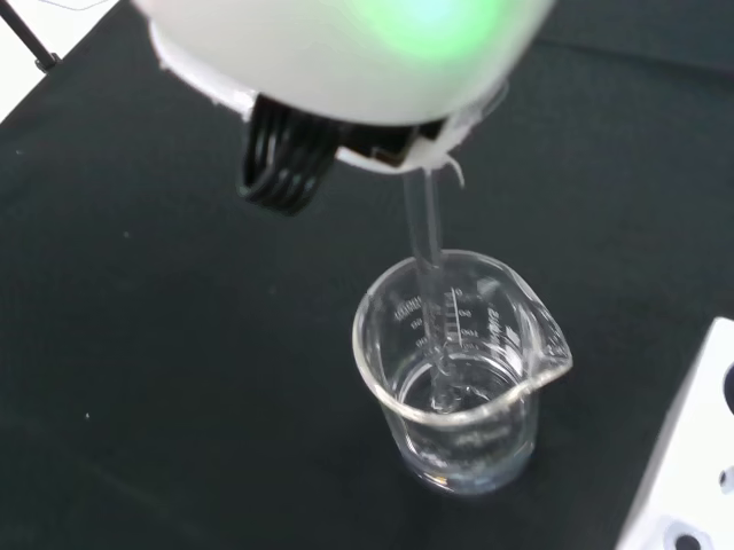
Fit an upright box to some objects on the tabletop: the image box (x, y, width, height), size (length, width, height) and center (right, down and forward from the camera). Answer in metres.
- clear glass beaker: [353, 251, 219, 244]; [0.066, 0.066, 0.098]; [0.037, 0.045, 0.284] m

